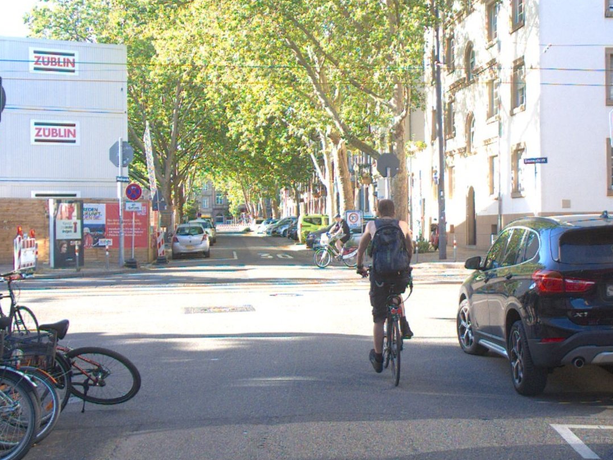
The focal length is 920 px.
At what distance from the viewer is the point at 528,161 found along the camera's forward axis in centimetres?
3218

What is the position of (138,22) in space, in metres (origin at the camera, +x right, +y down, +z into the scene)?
(-6.44, -7.57, 35.57)

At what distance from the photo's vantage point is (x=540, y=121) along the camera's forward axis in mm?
33574

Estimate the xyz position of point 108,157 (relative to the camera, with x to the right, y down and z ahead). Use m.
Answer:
(-8.45, -2.94, 39.75)

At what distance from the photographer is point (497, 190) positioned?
39.7 meters

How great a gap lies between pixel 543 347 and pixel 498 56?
31.9m

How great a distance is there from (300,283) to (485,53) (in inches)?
763

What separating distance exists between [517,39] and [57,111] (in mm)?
19102

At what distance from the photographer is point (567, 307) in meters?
8.08

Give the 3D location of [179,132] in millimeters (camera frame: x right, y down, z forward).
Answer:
(-10501, -7674, 76724)

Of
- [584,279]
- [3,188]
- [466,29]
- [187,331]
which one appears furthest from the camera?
[466,29]

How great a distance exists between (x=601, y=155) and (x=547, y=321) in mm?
27376

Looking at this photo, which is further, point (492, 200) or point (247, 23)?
point (492, 200)

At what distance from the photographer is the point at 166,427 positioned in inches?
293

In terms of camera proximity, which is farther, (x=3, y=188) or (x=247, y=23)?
(x=3, y=188)

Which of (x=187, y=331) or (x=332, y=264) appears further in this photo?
(x=332, y=264)

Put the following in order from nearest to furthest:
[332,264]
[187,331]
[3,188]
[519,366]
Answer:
1. [519,366]
2. [187,331]
3. [332,264]
4. [3,188]

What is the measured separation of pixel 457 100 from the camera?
45.3m

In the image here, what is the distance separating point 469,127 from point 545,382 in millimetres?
36024

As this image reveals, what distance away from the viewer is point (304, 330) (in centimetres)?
1362

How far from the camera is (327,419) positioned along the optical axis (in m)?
7.30

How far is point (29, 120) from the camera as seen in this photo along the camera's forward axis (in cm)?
3844

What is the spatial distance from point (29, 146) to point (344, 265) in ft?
46.3
